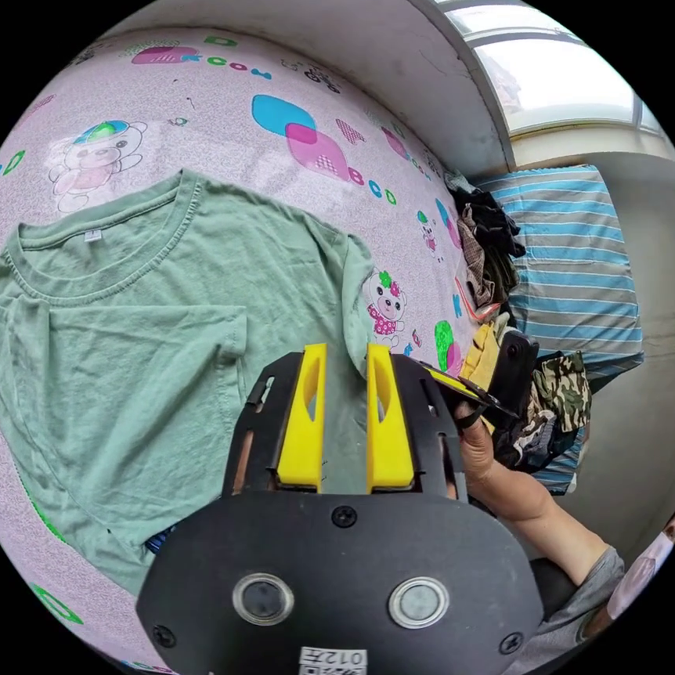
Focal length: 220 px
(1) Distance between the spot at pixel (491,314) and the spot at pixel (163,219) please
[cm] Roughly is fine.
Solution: Roughly 107 centimeters.
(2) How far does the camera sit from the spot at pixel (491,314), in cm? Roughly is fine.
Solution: Roughly 82 centimeters.
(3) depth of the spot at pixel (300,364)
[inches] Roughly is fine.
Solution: Roughly 4 inches.
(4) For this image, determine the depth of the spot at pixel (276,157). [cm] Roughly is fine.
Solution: Roughly 25 centimeters.
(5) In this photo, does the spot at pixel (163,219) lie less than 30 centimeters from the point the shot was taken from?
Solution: Yep.
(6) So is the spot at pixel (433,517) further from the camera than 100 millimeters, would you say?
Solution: Nope.
